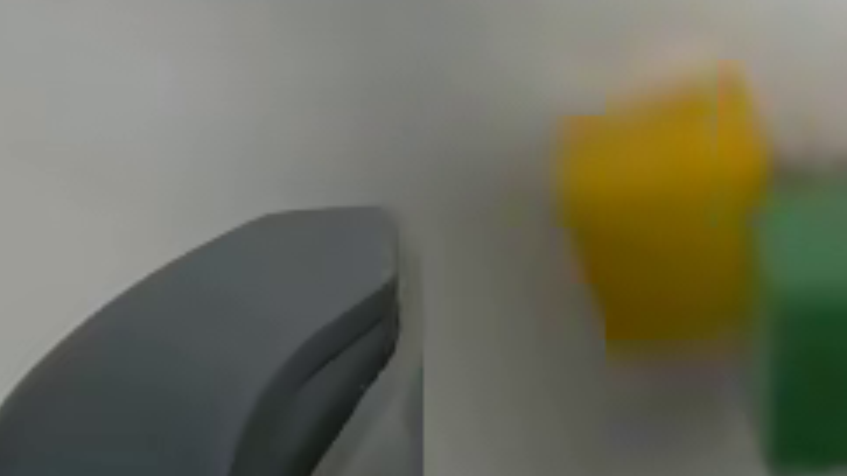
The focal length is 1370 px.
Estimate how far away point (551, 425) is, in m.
0.338
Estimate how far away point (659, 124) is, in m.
0.284
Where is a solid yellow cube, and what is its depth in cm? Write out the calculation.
Position in the image: (666, 176)
Edge pixels: (638, 101), (720, 339)
Span in the image = √((720 − 638)² + (339 − 101)²) = 252 px
Actual span ≈ 5.3 cm
Distance = focal length × actual span / span in the image = 1370 × 5.3 / 252 = 28.8 cm
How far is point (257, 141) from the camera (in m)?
0.303
